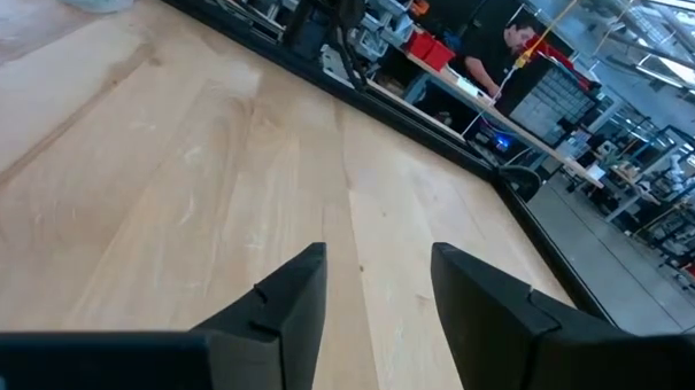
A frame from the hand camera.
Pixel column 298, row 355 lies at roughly 6.9 cm from the camera.
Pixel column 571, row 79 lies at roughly 209.5 cm from the camera.
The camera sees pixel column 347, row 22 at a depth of 44.2 cm.
